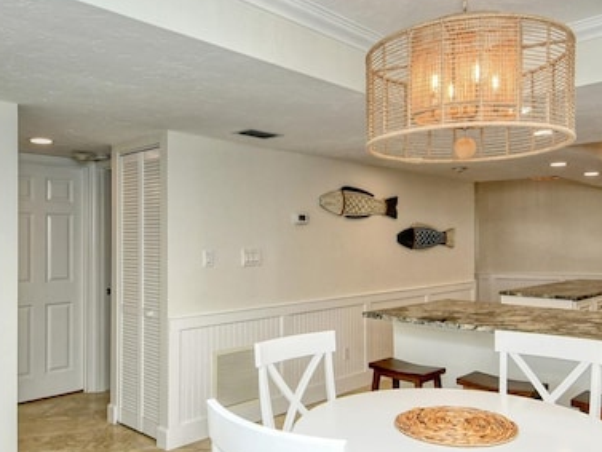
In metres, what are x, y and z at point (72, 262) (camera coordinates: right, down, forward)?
(-2.03, 0.33, 4.89)

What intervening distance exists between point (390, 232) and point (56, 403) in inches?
134

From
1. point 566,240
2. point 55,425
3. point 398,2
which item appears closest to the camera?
point 398,2

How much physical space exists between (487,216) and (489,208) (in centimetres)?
12

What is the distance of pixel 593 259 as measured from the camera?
7.32 meters

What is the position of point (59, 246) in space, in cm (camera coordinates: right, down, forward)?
(-211, 18, 481)

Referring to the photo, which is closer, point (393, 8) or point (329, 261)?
point (393, 8)

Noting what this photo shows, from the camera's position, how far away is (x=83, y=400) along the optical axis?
470 cm

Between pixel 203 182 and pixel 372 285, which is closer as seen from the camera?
pixel 203 182

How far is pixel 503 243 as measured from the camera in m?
7.98

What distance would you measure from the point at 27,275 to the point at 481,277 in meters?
6.05

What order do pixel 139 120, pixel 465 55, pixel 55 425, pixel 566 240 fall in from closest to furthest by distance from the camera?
pixel 465 55, pixel 139 120, pixel 55 425, pixel 566 240

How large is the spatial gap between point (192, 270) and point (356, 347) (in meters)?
1.96

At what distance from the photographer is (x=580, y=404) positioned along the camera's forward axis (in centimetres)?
247

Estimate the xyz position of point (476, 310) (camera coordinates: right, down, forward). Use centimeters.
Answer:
(112, 54, 346)

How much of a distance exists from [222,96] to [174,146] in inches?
40.5

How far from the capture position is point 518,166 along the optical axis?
5.33m

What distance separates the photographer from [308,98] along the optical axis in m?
2.77

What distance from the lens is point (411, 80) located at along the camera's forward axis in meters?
1.62

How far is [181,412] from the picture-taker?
3686 millimetres

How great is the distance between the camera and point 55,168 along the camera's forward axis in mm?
4780

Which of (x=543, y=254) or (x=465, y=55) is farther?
(x=543, y=254)

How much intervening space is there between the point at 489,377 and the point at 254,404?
185cm
